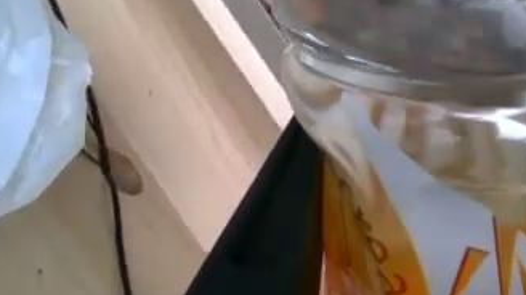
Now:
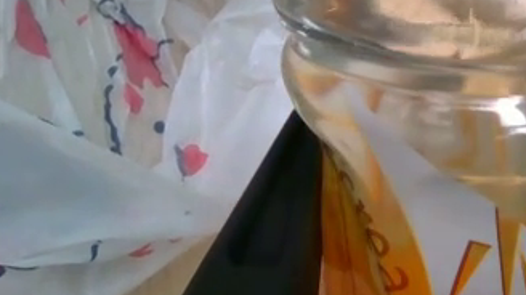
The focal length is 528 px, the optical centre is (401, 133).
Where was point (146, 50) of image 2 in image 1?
out of view
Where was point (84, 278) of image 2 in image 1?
out of view
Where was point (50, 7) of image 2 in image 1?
out of view
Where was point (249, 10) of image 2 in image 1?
out of view
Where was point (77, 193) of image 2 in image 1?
out of view
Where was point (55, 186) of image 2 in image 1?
out of view
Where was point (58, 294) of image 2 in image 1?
out of view
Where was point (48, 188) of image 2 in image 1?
out of view
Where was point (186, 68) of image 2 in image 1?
out of view
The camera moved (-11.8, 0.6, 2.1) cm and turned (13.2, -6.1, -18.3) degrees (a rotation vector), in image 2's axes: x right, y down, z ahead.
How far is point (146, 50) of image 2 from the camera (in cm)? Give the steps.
In image 1: out of view, so can't triangulate
Depth by eye ≈ 29.3 cm
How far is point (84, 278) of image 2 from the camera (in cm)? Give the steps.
In image 1: out of view, so can't triangulate
Depth by eye ≈ 17.2 cm
